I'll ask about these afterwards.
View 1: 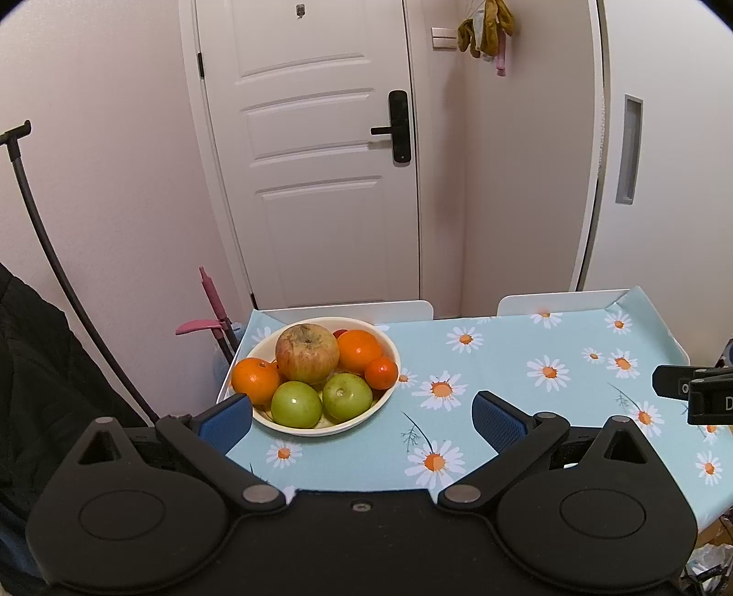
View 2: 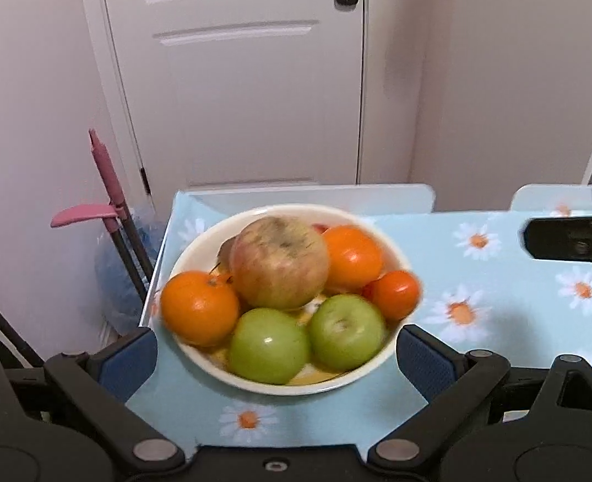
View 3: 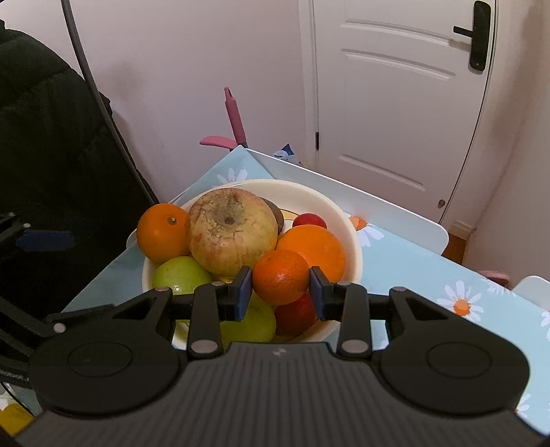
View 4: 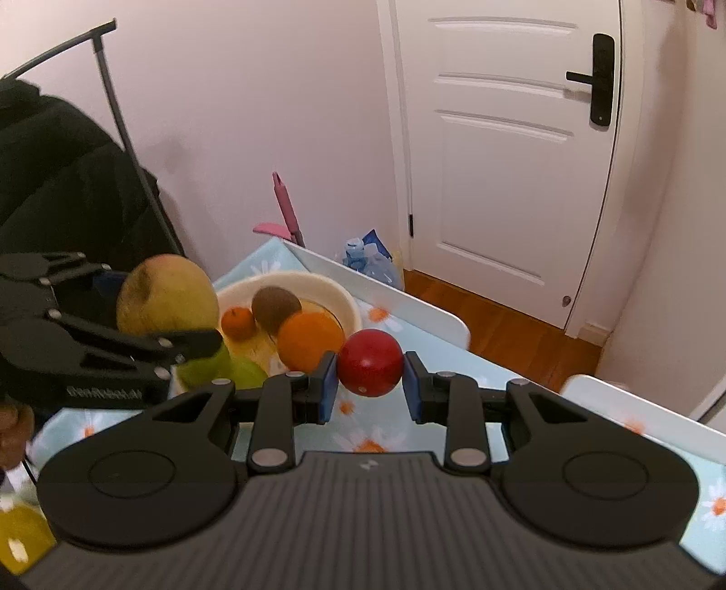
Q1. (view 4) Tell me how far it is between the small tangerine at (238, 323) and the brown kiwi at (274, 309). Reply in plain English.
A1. ~0.043 m

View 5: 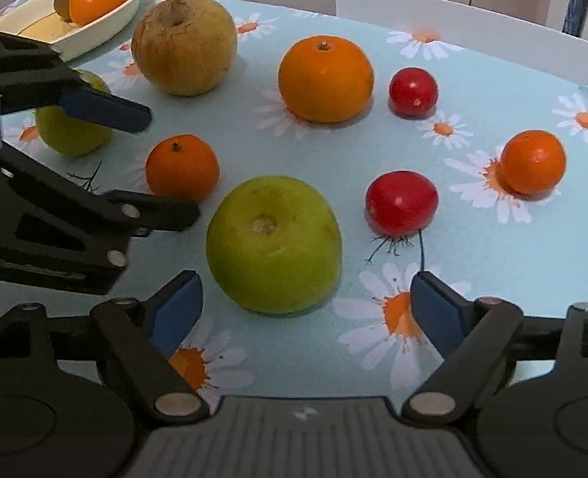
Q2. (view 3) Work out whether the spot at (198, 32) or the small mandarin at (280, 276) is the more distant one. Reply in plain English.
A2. Probably the spot at (198, 32).

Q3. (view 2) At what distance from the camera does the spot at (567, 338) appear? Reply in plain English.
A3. Its depth is about 0.310 m.

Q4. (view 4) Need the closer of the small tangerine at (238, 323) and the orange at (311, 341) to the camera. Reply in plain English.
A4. The orange.

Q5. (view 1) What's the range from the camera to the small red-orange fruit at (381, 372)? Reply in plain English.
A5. Roughly 0.362 m from the viewpoint.

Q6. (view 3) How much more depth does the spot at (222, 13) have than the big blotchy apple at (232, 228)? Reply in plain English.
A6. 0.457 m more distance.

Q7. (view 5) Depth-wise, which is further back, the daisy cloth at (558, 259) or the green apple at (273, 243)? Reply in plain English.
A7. The daisy cloth is the more distant one.

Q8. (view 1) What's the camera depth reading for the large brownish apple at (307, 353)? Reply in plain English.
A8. About 0.361 m from the camera.

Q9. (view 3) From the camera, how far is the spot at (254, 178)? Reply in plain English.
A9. Somewhere near 0.318 m.

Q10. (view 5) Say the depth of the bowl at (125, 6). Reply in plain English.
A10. It's roughly 0.334 m from the lens.

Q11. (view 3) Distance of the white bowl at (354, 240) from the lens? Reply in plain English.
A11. 0.220 m or so.

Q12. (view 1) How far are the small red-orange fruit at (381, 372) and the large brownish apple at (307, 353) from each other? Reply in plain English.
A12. Roughly 0.081 m.

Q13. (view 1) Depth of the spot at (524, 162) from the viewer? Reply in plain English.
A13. The camera is 0.673 m from the spot at (524, 162).

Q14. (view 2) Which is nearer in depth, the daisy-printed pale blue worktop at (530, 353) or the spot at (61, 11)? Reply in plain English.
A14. The daisy-printed pale blue worktop at (530, 353) is closer.

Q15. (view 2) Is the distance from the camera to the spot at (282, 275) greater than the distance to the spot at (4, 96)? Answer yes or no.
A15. no

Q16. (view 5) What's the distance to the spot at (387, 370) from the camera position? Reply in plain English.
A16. It's about 0.164 m away.

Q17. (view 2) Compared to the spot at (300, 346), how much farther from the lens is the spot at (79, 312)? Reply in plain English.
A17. About 0.726 m further away.

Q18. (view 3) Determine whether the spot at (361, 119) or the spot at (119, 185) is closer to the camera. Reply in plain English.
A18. It's the spot at (119, 185).

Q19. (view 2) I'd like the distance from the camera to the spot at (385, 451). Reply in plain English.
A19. That's 0.061 m.

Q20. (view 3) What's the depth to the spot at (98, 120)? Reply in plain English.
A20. Estimated at 0.412 m.

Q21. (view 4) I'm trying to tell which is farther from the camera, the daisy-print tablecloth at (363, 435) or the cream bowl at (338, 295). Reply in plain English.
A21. Looks like the cream bowl.

